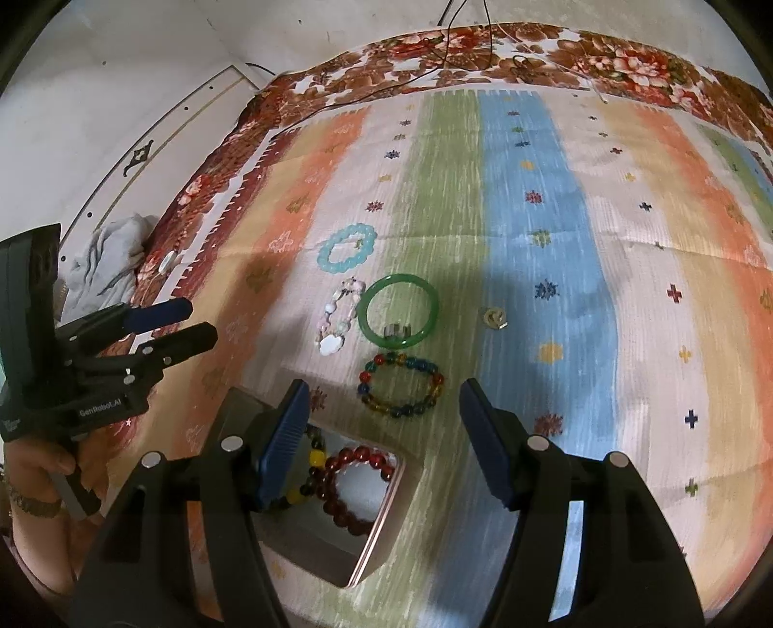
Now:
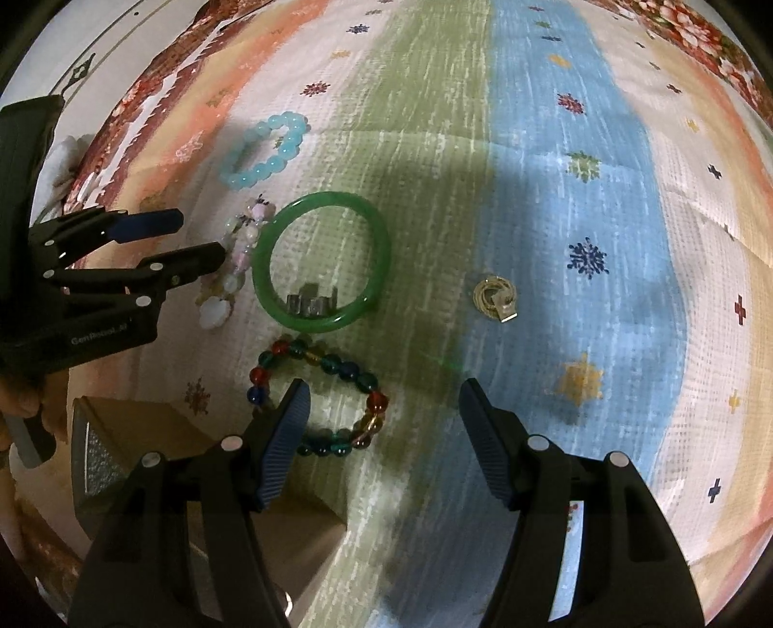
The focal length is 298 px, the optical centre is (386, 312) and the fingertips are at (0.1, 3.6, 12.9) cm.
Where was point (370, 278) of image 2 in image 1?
[428, 317]
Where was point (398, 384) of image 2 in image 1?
[449, 367]
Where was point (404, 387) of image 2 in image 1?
[452, 369]
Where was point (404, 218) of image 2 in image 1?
[442, 284]
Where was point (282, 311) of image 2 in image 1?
[379, 339]
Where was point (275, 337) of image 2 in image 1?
[374, 354]
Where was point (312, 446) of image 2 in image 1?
[401, 410]
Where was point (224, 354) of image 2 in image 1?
[338, 368]
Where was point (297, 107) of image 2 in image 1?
[365, 219]
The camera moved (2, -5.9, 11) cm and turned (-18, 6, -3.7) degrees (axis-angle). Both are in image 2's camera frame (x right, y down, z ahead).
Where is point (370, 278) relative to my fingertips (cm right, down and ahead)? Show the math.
In image 1: (428, 317)
Lens distortion: small
Without the rotation = (428, 317) rotated by (18, -6, 3.7) degrees = (400, 223)
Parallax in y = 223 − 278 = -55 px
Pixels from centre = 223 − 312 = -89 px
Depth = (focal length × move down − pixels from centre × move ahead) / parallax = (298 × (-5.9) − (-89) × 11) / (-55) = (-1758.2 − (-979)) / (-55) = -779.2 / (-55) = 14.2 cm
Right of the camera = (x − centre x) × depth / focal length = (370 − 386) × 14.2 / 298 = -0.8 cm
Down from the camera = (y − centre y) × depth / focal length = (278 − 312) × 14.2 / 298 = -1.6 cm
From the fingertips = (right, down, depth) − fingertips = (-0.8, -1.6, 14.2) − (0.1, 3.6, 12.9) = (-0.9, -5.2, 1.3) cm
Between the fingers? no
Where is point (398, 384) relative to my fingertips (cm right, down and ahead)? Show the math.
In image 1: (449, 367)
Lens distortion: small
Without the rotation = (449, 367) rotated by (18, -6, 3.7) degrees = (416, 275)
Parallax in y = 275 − 384 = -109 px
Pixels from centre = 275 − 312 = -37 px
Depth = (focal length × move down − pixels from centre × move ahead) / parallax = (298 × (-5.9) − (-37) × 11) / (-109) = (-1758.2 − (-407)) / (-109) = -1351.2 / (-109) = 12.4 cm
Right of the camera = (x − centre x) × depth / focal length = (398 − 386) × 12.4 / 298 = 0.5 cm
Down from the camera = (y − centre y) × depth / focal length = (384 − 312) × 12.4 / 298 = 3.0 cm
From the fingertips = (right, down, depth) − fingertips = (0.5, 3.0, 12.4) − (0.1, 3.6, 12.9) = (0.4, -0.6, -0.5) cm
Between the fingers? yes
